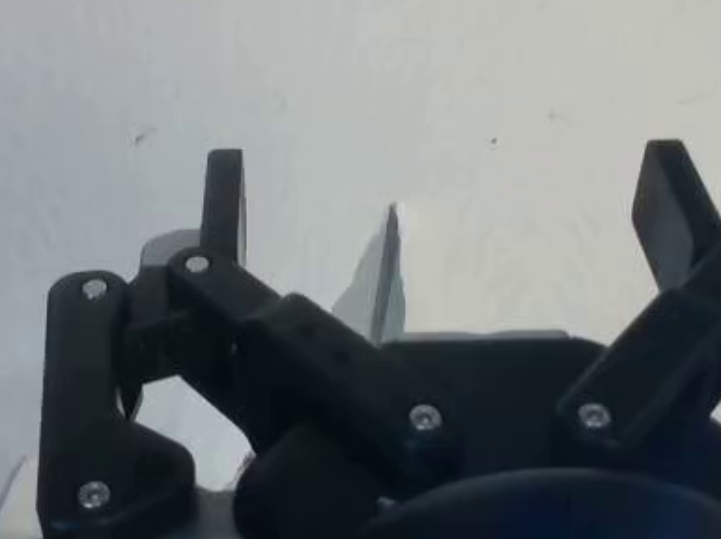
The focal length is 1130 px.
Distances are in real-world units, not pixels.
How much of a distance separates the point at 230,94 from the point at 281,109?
0.029 m

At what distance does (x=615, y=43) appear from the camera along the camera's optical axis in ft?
2.026

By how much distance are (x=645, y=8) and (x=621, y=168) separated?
101mm

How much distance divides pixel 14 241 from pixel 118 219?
0.223 ft

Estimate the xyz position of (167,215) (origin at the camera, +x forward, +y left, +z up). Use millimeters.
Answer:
(680, 116, 33)

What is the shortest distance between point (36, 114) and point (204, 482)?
0.305 m

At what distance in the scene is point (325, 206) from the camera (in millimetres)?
680

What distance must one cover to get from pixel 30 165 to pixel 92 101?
0.196 feet

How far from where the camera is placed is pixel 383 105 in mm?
636

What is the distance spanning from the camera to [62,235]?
68.8 centimetres

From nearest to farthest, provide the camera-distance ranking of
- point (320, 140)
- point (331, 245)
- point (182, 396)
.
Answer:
point (320, 140), point (331, 245), point (182, 396)

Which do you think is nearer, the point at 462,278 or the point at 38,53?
the point at 38,53

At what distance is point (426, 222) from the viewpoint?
0.692m

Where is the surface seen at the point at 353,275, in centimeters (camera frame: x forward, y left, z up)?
(71.8, 0.4, -0.4)

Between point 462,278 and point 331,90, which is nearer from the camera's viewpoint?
point 331,90

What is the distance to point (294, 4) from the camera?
0.593 meters

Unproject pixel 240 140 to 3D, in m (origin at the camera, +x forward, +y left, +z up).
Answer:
(0.647, 0.069, 0.073)

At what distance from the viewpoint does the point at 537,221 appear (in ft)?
2.284

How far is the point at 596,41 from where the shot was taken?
616mm

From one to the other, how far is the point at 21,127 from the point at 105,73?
0.205 feet

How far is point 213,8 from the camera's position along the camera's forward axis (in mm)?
592

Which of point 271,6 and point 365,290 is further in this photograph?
point 365,290

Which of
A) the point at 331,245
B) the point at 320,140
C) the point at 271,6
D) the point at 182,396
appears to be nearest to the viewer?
the point at 271,6
